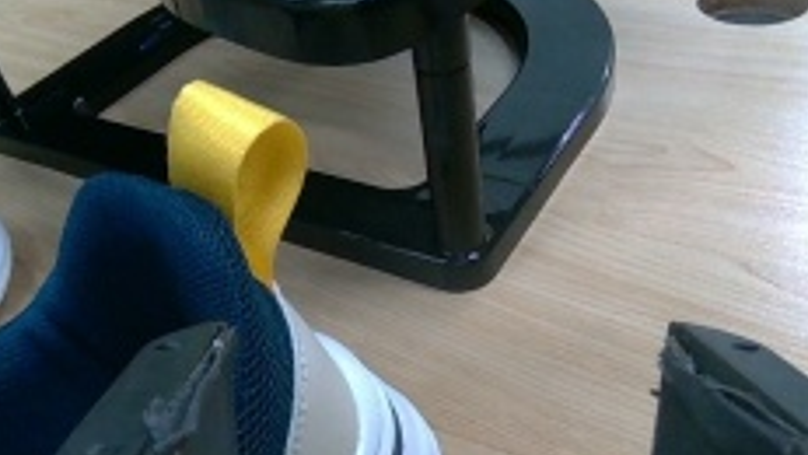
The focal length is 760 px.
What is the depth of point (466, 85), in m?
0.210
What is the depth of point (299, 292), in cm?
26.6
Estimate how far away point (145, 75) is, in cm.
39.3
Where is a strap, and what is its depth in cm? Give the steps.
Pixel: (239, 148)
Edges: (170, 163), (297, 202)
Span in pixels = √((297 - 170)² + (202 - 163)²) = 133 px
True span ≈ 2.5 cm
Distance from the camera = focal length × true span / span in pixels = 760 × 2.5 / 133 = 14.3 cm
